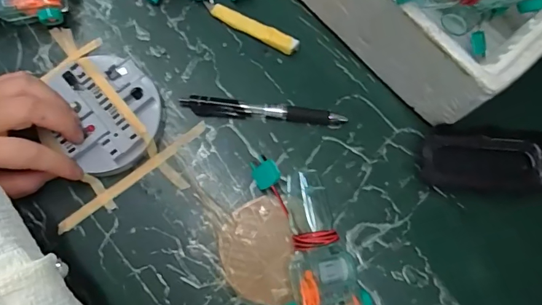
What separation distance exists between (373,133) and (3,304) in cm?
29.6

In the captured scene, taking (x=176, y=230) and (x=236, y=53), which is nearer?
(x=176, y=230)

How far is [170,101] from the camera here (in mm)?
386

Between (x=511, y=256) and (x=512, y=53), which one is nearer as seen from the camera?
(x=512, y=53)

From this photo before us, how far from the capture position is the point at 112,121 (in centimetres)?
36.0

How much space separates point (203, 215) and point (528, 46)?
273 millimetres

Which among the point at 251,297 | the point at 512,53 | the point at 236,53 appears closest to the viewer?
the point at 512,53

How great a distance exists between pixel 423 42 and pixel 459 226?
0.535 feet

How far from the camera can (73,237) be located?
0.360 metres

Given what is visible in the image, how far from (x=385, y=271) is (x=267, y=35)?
0.231 metres

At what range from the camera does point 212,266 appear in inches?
13.96

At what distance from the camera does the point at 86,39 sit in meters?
0.401

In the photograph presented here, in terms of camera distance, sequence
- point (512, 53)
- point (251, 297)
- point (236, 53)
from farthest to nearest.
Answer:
point (236, 53) → point (251, 297) → point (512, 53)

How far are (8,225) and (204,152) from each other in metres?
0.159

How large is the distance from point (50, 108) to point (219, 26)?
0.535ft

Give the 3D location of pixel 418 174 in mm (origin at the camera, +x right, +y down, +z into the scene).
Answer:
(128, 19, 375)

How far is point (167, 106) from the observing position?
38.5 cm

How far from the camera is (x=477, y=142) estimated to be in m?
0.372

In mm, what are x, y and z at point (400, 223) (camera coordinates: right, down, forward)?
(109, 60, 366)

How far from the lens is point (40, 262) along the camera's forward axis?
0.854 feet

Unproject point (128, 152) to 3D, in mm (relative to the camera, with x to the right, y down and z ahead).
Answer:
(-118, 0, 357)

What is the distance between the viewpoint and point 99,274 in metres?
0.353

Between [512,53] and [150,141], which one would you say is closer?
[512,53]
